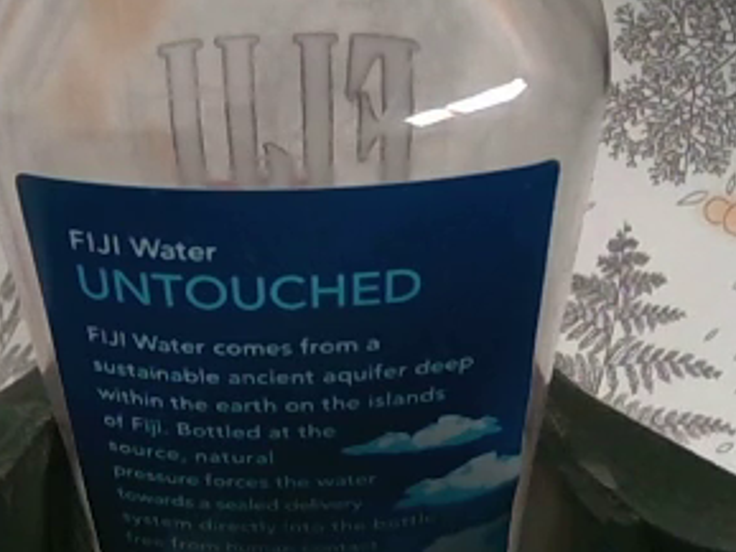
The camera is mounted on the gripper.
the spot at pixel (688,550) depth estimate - 6.4 centimeters
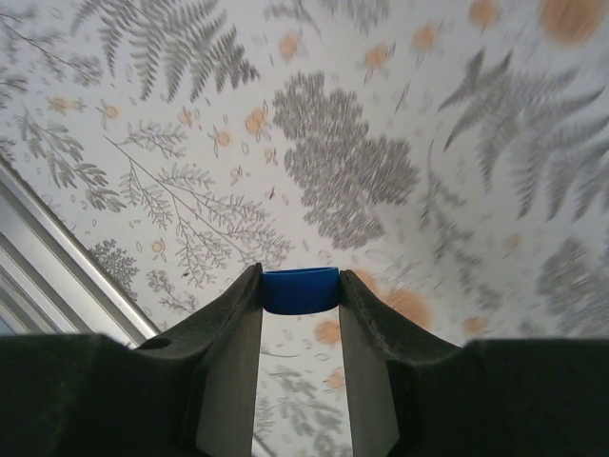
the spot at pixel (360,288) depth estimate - 11.7 centimeters
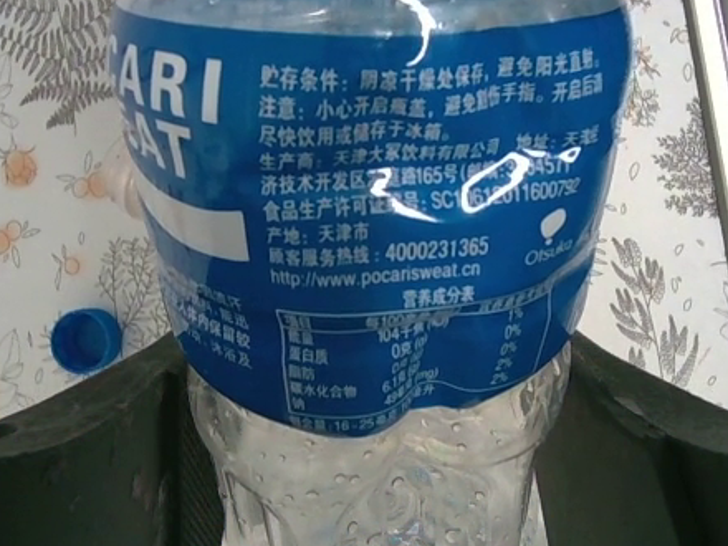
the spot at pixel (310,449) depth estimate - 8.9 centimeters
